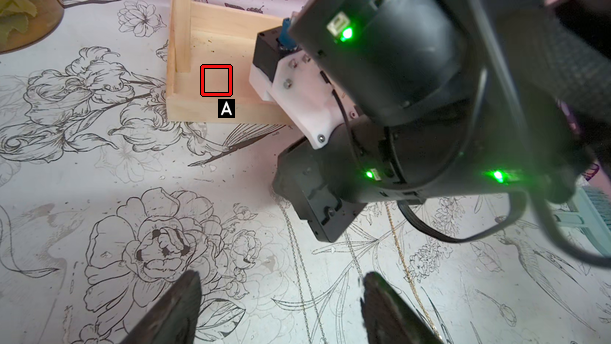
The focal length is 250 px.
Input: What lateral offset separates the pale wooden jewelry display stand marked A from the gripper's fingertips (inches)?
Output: Left by 3.3 inches
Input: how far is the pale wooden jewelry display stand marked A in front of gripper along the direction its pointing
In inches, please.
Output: 9.9 inches
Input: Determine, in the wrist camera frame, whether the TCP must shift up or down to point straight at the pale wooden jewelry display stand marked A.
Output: Up
